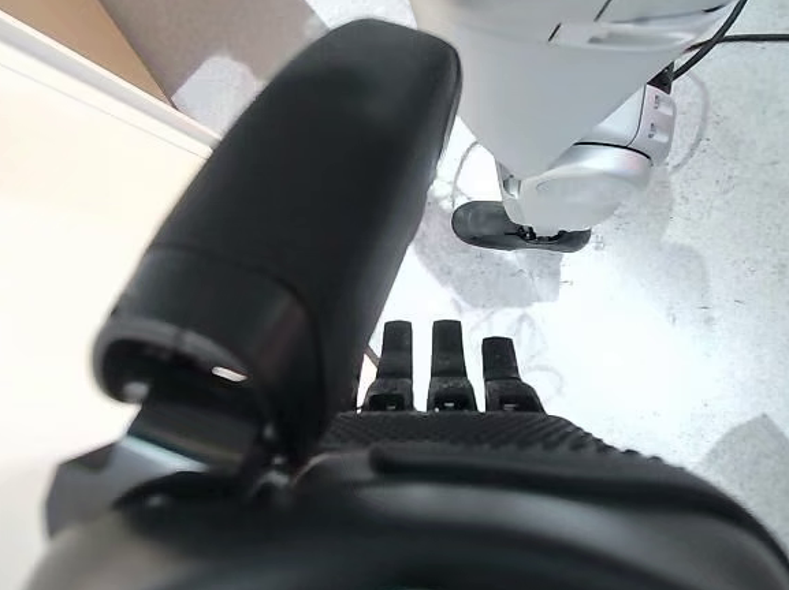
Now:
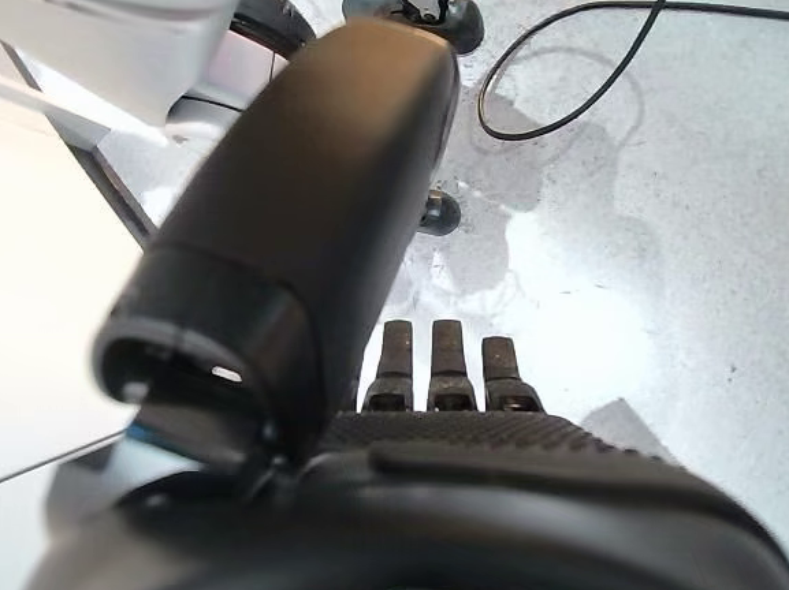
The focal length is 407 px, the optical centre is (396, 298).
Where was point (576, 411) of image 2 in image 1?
[717, 431]
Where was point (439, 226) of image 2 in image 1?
[572, 245]
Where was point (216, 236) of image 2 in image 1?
on the gripper
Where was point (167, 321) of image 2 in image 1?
on the gripper
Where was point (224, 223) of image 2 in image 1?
on the gripper
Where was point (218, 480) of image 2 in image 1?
on the gripper
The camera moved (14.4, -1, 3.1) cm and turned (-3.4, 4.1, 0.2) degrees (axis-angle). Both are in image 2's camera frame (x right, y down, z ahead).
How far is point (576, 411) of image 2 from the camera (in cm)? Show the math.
Match in image 1: (717, 431)
Lens distortion: small
Corrected for the turn = (717, 431) rotated by (3.4, -4.1, -0.2) degrees = (668, 398)
Parallax in x = 668 - 576 = 92 px
Pixels from centre = 668 - 396 = 272 px
Depth = (focal length * move right - pixels from centre * move ahead) / parallax = (407 * 14.4 - 272 * 3.1) / 92 = (5860.8 - 843.2) / 92 = 5017.6 / 92 = 54.5 cm
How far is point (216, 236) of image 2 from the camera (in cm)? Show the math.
Match in image 1: it moves with the camera, so can't triangulate
Depth: about 5.1 cm
